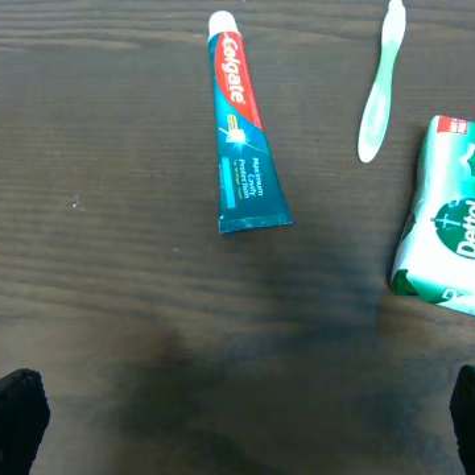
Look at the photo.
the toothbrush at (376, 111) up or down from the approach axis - Up.
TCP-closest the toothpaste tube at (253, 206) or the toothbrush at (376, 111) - The toothpaste tube.
